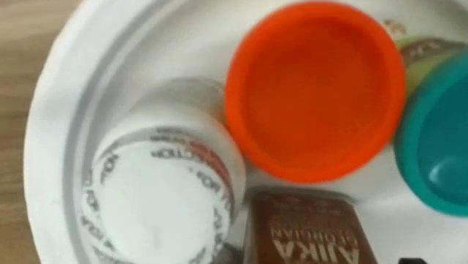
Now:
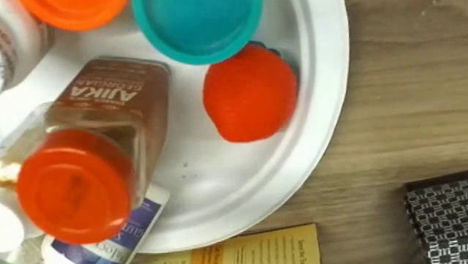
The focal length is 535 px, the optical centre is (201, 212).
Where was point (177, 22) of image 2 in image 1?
[442, 166]
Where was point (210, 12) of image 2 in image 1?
out of view
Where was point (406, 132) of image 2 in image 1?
out of view
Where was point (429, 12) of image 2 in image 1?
out of view
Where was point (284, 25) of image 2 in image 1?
out of view
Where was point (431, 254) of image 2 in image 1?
out of view
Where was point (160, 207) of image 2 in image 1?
out of view
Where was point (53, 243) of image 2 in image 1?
out of view
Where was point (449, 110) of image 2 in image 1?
out of view
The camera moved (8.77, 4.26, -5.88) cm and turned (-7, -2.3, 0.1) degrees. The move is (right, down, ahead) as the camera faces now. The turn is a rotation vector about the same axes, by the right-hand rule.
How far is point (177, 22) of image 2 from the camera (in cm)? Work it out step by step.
Match in image 1: (442, 166)
Lens distortion: small
Without the rotation = (442, 166) rotated by (7, 2.3, -0.1) degrees = (473, 97)
Shift in x = 473 - 177 = 296 px
Pixels from centre = 473 - 201 = 272 px
Depth = (focal length * move right - pixels from centre * move ahead) / shift = (535 * 8.77 - 272 * (-5.88)) / 296 = (4691.95 - (-1599.36)) / 296 = 6291.31 / 296 = 21.3 cm
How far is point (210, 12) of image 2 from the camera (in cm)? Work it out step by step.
Match in image 1: out of view, so can't triangulate
Depth ≈ 21.0 cm
